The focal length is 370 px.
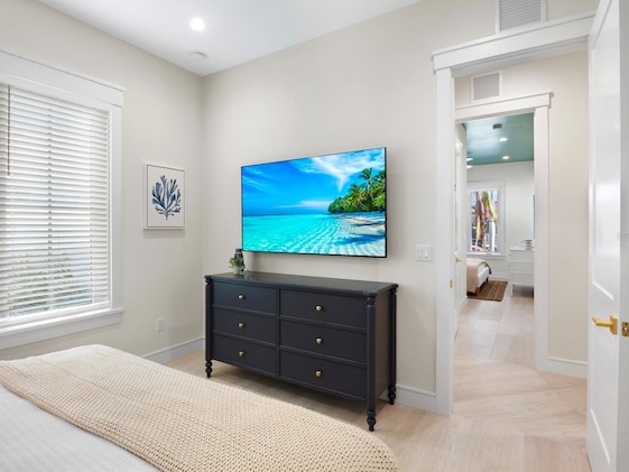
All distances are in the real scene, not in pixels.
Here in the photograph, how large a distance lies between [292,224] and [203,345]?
1.74 m

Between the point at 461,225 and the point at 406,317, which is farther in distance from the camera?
the point at 461,225

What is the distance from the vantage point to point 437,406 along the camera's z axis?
255 centimetres

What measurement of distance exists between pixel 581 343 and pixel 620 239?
2.30 meters

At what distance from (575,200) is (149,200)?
373 cm

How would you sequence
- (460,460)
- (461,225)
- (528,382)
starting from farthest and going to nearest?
(461,225) > (528,382) > (460,460)

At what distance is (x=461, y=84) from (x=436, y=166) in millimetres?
1807

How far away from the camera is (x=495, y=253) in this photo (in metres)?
8.93

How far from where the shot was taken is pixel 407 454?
2.08 metres

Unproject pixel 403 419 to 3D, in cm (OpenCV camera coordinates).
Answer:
(59, 123, 248)

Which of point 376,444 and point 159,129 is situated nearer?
point 376,444

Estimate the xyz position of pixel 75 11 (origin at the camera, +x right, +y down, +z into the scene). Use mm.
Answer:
(-1750, -1639, 2600)

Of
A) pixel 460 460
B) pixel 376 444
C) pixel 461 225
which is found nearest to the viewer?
pixel 376 444

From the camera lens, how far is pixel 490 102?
3638 mm

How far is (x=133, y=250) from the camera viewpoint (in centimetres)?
312

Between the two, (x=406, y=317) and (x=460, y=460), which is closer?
(x=460, y=460)

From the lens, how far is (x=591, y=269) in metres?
2.01

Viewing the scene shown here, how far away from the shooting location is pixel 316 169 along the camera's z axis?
2962 millimetres

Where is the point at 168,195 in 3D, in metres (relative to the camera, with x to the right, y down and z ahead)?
(-1.38, -0.38, 3.39)

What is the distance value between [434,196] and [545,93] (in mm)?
1775

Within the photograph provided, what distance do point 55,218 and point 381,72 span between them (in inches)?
104

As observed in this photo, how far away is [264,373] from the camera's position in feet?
9.21

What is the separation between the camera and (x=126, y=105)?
3.06 metres
